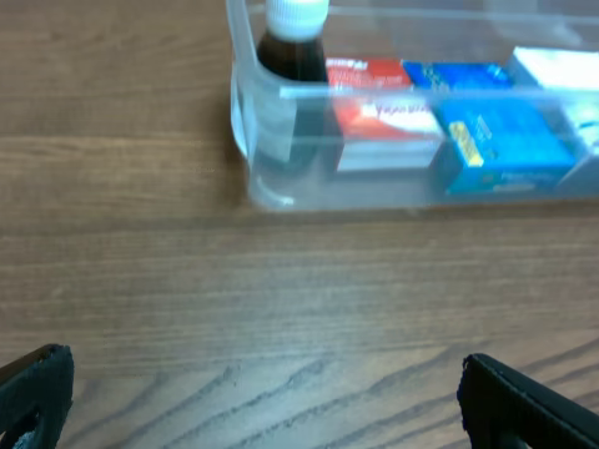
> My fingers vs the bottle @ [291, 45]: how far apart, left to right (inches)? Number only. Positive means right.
0.5
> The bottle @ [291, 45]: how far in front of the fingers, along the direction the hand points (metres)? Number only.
0.152
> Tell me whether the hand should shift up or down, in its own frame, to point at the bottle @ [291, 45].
up
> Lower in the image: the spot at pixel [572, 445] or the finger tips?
the spot at pixel [572, 445]
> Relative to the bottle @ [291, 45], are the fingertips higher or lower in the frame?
lower
